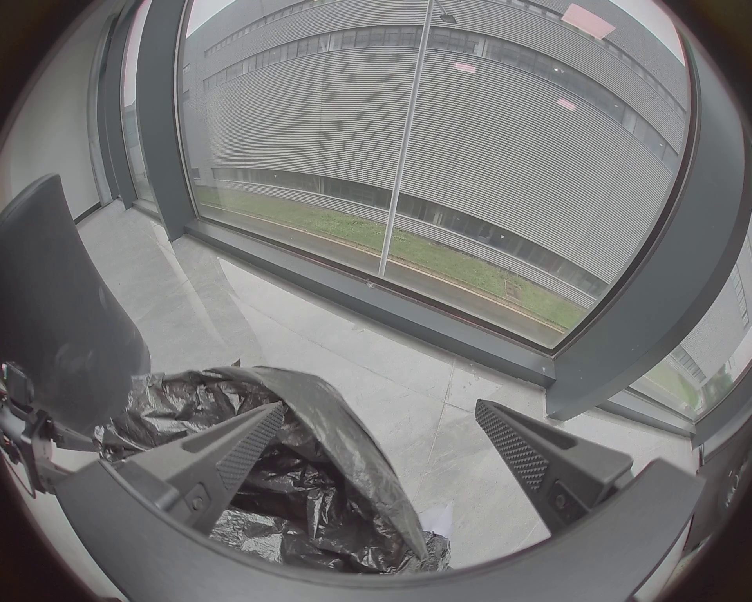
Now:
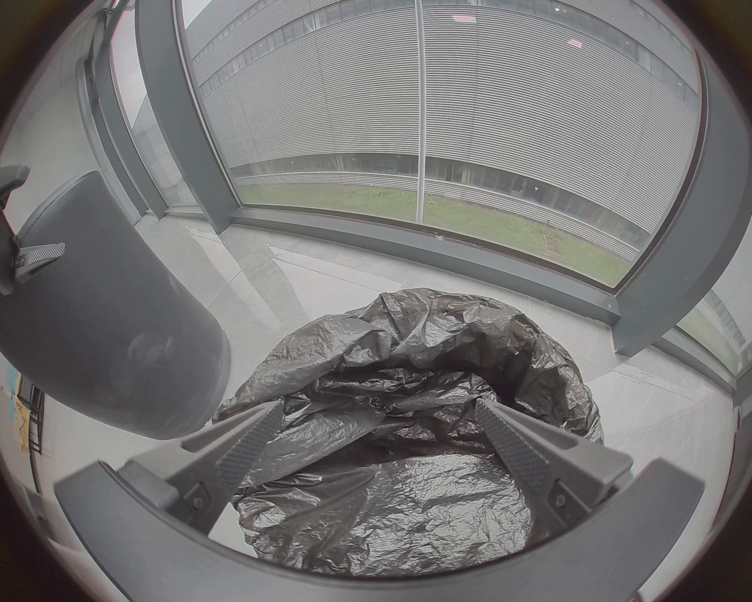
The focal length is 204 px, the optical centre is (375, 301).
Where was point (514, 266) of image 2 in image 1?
[444, 323]
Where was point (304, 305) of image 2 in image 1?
[224, 336]
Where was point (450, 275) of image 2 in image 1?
[376, 325]
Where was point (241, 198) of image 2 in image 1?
[199, 210]
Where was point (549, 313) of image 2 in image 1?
[474, 373]
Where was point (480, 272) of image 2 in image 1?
[407, 326]
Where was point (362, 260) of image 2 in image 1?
[291, 297]
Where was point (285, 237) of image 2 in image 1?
[228, 260]
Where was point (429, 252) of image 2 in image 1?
[357, 300]
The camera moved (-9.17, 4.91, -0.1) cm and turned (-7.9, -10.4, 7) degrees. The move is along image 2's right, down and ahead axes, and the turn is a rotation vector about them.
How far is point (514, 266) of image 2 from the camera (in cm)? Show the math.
Same point in image 1: (444, 323)
Lens distortion: too large to triangulate
Depth ≈ 42.7 cm
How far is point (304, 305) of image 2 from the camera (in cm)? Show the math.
Same point in image 1: (224, 336)
Lens distortion: too large to triangulate
Depth ≈ 46.0 cm
